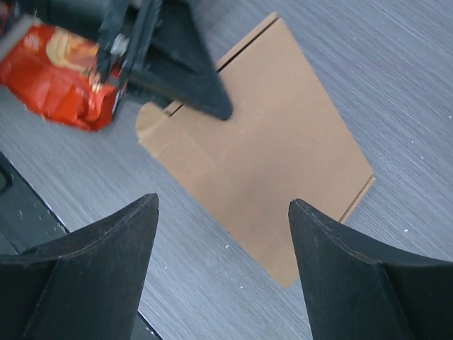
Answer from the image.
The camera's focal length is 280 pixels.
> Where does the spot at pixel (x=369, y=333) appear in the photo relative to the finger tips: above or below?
The spot at pixel (x=369, y=333) appears below the finger tips in the photo.
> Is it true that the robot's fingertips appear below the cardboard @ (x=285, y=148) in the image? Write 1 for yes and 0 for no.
1.
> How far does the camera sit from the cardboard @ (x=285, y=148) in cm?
24.8cm, roughly.
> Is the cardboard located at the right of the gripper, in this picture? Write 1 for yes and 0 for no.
1
